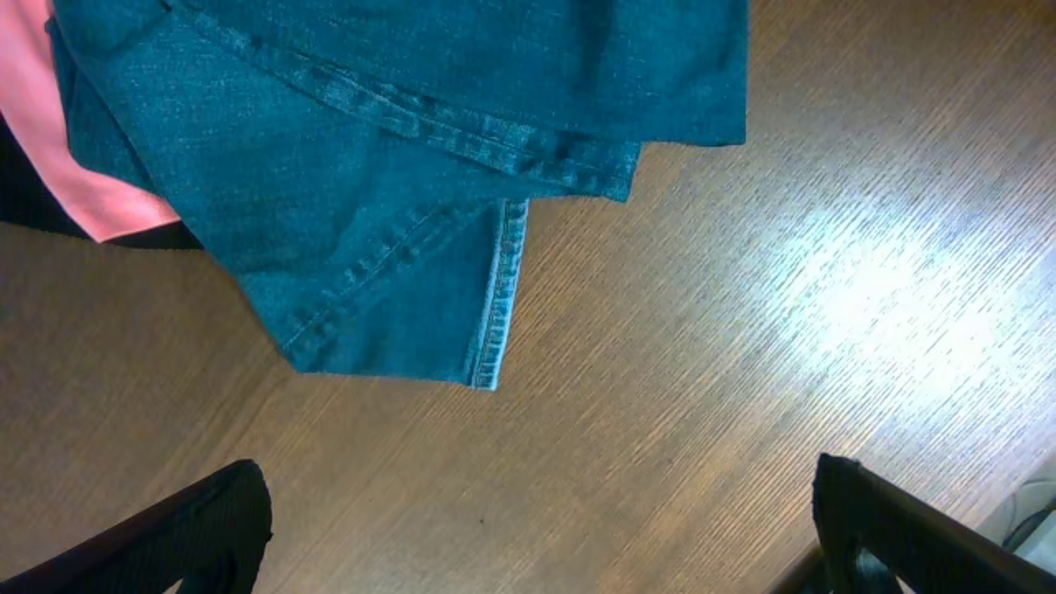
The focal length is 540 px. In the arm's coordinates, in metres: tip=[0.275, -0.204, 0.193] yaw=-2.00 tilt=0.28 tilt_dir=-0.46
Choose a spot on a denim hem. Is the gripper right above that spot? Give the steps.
Denim hem: at (497, 319)
Spot straight below the gripper: (521, 304)
Gap right in the picture ≈ -0.013 m
Gap up in the picture ≈ -0.007 m
Picture right, in the arm's axes = (cos(yaw), sin(yaw)) = (cos(-2.00), sin(-2.00)) = (-0.416, -0.909)
Picture up, in the arm's axes = (-sin(yaw), cos(yaw)) = (0.909, -0.416)
Move = gap right * picture right + gap up * picture up = -0.013 * (-0.416, -0.909) + (-0.007) * (0.909, -0.416) = (-0.001, 0.015) m
Goal = tip + move = (0.275, -0.204) + (-0.001, 0.015) = (0.274, -0.189) m
Distance to move = sqrt((-0.001)^2 + 0.015^2) = 0.015 m
Lined up (within 0.02 m)? 0.015 < 0.02, so yes
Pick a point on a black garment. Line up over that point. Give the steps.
Black garment: at (30, 208)
Spot straight below the gripper: (521, 304)
Gap right in the picture ≈ -0.219 m
Gap up in the picture ≈ 0.049 m
Picture right, in the arm's axes = (cos(yaw), sin(yaw)) = (cos(-2.00), sin(-2.00)) = (-0.416, -0.909)
Picture up, in the arm's axes = (-sin(yaw), cos(yaw)) = (0.909, -0.416)
Move = gap right * picture right + gap up * picture up = -0.219 * (-0.416, -0.909) + 0.049 * (0.909, -0.416) = (0.136, 0.179) m
Goal = tip + move = (0.275, -0.204) + (0.136, 0.179) = (0.411, -0.025) m
Distance to move = sqrt(0.136^2 + 0.179^2) = 0.225 m
Lined up before the move (within 0.02 m)? 0.225 >= 0.02, so no
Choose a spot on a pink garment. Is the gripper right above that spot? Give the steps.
Pink garment: at (116, 212)
Spot straight below the gripper: (521, 304)
Gap right in the picture ≈ -0.182 m
Gap up in the picture ≈ 0.049 m
Picture right, in the arm's axes = (cos(yaw), sin(yaw)) = (cos(-2.00), sin(-2.00)) = (-0.416, -0.909)
Picture up, in the arm's axes = (-sin(yaw), cos(yaw)) = (0.909, -0.416)
Move = gap right * picture right + gap up * picture up = -0.182 * (-0.416, -0.909) + 0.049 * (0.909, -0.416) = (0.120, 0.145) m
Goal = tip + move = (0.275, -0.204) + (0.120, 0.145) = (0.395, -0.059) m
Distance to move = sqrt(0.120^2 + 0.145^2) = 0.188 m
Lined up (within 0.02 m)? 0.188 >= 0.02, so no
